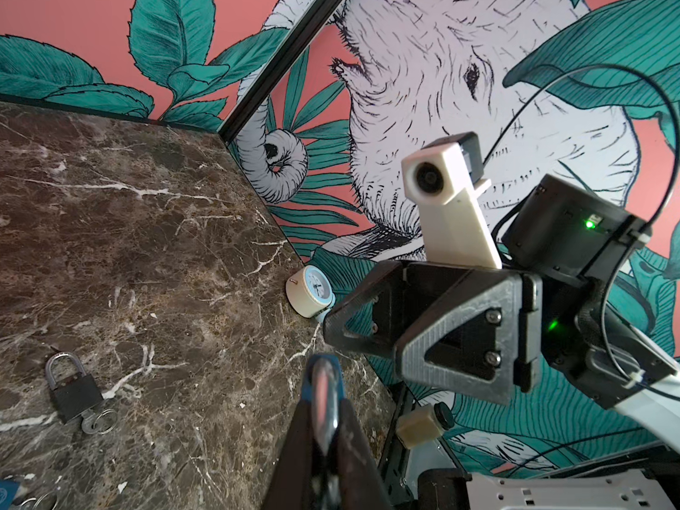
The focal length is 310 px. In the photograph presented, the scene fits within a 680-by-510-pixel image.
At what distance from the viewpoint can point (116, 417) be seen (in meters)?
0.302

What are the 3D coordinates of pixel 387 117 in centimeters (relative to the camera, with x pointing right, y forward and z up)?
(9.8, 64.7, 27.1)

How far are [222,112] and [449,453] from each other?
92.0 cm

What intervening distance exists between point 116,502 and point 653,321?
0.792 metres

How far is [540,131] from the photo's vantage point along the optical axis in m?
0.558

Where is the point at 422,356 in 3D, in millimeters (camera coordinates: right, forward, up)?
(39, 154, -45)

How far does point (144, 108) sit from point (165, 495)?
59.2 centimetres

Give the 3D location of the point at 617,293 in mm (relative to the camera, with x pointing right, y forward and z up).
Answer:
(481, 575, -60)

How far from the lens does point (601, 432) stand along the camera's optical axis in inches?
25.16

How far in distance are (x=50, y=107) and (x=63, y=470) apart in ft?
1.459

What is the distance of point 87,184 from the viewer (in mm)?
397

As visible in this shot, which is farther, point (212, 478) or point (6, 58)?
point (6, 58)

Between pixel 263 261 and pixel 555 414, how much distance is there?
2.128 ft

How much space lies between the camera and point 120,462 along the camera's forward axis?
0.287m

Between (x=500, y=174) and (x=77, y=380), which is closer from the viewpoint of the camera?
(x=77, y=380)

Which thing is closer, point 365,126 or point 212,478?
point 212,478

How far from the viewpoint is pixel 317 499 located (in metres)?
0.069

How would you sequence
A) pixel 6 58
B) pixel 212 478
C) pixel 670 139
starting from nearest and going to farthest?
pixel 212 478 → pixel 6 58 → pixel 670 139

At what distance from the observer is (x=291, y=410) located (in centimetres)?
47.1

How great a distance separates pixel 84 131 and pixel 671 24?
2.907ft

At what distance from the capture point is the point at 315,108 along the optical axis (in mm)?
700

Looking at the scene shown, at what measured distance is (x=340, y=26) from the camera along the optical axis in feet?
2.110

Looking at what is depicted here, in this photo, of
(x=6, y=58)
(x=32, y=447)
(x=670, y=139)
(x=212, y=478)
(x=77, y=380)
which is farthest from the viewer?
(x=670, y=139)
